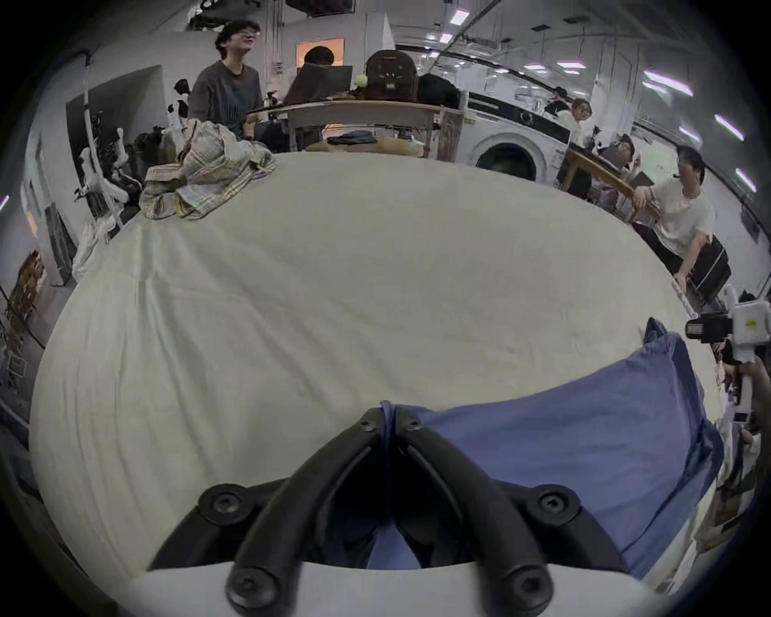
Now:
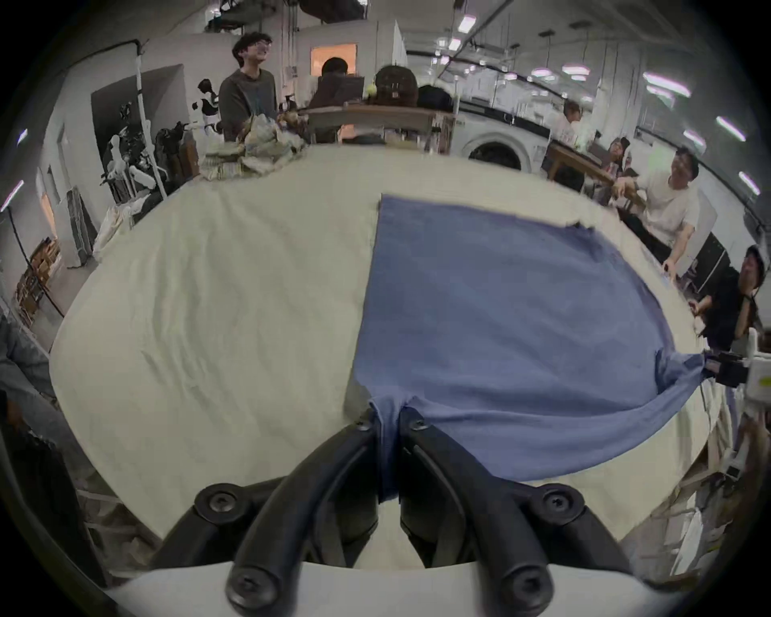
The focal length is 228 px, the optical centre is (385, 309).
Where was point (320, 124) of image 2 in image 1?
[301, 123]
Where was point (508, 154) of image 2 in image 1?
[521, 158]
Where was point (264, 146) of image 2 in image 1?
[209, 167]
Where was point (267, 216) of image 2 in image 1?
[188, 336]
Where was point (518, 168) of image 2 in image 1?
[533, 175]
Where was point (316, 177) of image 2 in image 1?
[276, 219]
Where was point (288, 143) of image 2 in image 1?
[244, 157]
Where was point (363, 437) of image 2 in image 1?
on the gripper
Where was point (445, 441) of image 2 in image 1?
on the gripper
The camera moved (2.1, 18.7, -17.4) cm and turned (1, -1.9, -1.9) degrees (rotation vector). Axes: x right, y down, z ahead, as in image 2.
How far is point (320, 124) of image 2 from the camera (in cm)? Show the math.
Same point in image 1: (301, 123)
Lens distortion: too large to triangulate
Depth by eye ~ 111.7 cm
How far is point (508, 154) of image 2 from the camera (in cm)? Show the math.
Same point in image 1: (521, 158)
Lens distortion: too large to triangulate
Depth by eye ~ 102.0 cm
